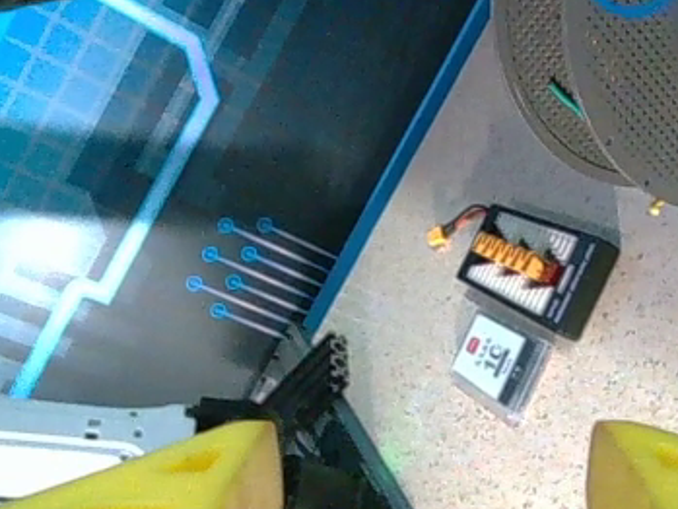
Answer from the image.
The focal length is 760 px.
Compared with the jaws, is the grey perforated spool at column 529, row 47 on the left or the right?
Right
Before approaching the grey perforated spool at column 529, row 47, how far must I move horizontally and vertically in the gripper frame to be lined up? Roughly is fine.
Right by 51 mm and down by 39 mm
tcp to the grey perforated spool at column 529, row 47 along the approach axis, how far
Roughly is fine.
305 mm
